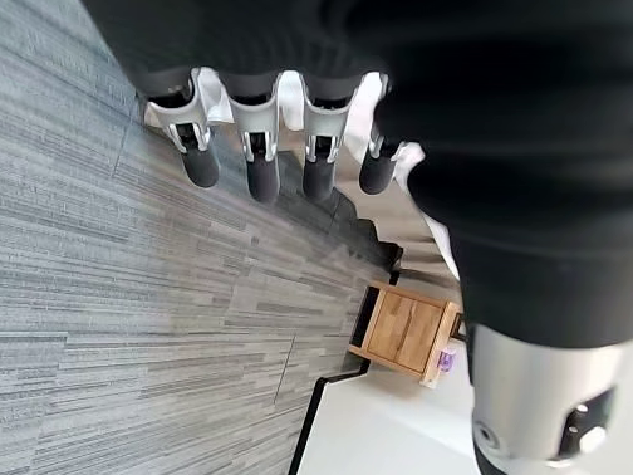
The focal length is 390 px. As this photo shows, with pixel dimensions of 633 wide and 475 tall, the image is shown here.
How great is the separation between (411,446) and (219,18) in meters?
1.771

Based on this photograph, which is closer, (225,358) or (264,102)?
(264,102)

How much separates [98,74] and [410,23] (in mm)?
784

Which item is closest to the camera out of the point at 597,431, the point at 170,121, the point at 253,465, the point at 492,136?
the point at 492,136

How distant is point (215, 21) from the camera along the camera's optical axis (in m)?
0.080

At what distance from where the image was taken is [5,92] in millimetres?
601

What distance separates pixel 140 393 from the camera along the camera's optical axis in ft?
3.040

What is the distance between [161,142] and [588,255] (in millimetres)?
869

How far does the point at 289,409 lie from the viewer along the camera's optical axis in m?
1.631

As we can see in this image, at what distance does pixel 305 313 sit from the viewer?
153.6cm

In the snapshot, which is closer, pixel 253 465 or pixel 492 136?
pixel 492 136

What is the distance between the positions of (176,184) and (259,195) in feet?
2.477

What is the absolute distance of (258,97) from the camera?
13.9cm

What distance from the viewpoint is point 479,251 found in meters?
0.084

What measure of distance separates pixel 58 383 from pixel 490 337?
897 mm

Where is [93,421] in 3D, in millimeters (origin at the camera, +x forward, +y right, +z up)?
(836, -489, -404)

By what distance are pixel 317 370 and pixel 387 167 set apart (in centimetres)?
172.0

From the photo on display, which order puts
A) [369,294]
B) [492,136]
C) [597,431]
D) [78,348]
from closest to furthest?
[492,136], [597,431], [78,348], [369,294]

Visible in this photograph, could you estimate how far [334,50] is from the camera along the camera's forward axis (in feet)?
0.272

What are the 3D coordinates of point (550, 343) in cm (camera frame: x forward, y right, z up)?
(8.4, 5.1, -2.3)

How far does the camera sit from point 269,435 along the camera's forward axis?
1.530m

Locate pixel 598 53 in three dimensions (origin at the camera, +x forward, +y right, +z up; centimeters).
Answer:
(5.5, 3.8, 2.4)

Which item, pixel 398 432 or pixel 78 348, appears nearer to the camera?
pixel 78 348
